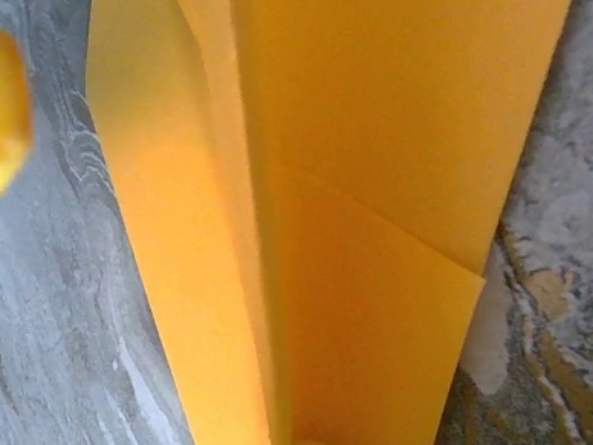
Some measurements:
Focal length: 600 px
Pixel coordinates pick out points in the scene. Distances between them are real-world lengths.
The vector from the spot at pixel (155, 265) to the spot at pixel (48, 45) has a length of 6.5 centimetres.
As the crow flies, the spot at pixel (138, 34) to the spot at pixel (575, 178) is 8.5 centimetres.
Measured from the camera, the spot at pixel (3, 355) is 18.8 centimetres away.
